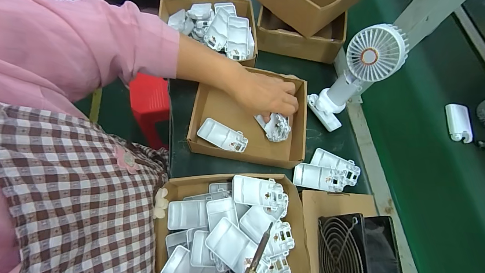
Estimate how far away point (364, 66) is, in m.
0.36
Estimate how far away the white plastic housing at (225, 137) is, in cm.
42.1
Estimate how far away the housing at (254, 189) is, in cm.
35.3
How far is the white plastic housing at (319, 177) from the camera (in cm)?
42.0
